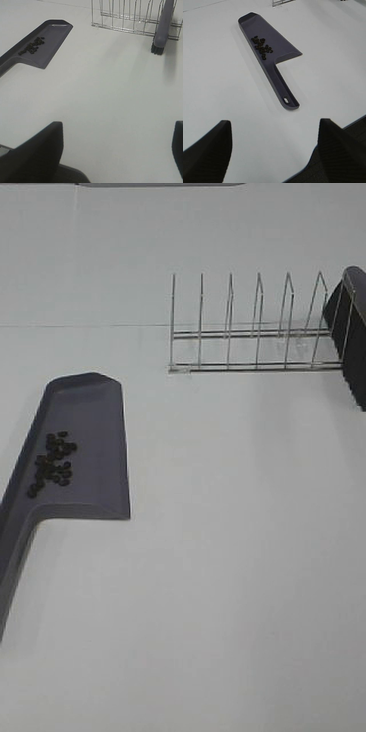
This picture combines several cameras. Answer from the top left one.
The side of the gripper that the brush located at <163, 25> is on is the right.
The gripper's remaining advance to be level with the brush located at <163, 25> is 38.8 centimeters.
